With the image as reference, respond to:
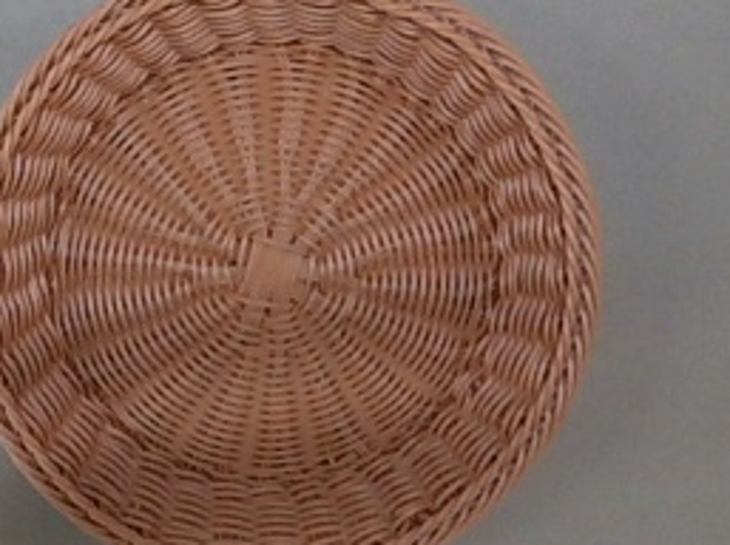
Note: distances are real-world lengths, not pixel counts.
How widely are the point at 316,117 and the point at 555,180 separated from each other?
114 mm

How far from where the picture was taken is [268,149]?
528 mm

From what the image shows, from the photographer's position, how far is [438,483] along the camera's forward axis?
0.537 metres

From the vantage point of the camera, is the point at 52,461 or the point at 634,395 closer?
the point at 52,461

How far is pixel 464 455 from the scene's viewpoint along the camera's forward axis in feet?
1.767

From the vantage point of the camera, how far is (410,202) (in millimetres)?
542

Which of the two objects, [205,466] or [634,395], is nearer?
[205,466]

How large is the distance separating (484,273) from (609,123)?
0.097m

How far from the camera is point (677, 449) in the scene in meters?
0.595

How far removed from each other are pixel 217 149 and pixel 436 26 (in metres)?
0.118

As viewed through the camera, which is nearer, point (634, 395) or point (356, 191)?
point (356, 191)

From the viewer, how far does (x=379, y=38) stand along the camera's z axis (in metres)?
0.506

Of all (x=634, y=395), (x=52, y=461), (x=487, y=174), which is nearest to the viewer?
(x=52, y=461)

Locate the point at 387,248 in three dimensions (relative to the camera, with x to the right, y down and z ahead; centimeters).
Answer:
(0.9, -1.2, 54.3)

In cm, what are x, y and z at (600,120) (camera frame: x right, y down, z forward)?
(11.4, -7.5, 56.2)

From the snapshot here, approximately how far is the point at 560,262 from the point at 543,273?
0.012 meters

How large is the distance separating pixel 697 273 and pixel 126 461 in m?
0.302

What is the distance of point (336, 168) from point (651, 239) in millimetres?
165

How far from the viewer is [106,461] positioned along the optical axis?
526mm

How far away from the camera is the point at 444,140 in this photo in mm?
538

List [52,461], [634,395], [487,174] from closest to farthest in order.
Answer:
[52,461], [487,174], [634,395]

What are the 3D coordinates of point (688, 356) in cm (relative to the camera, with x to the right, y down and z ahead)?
(16.2, 4.3, 58.8)

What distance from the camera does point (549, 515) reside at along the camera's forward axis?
591mm
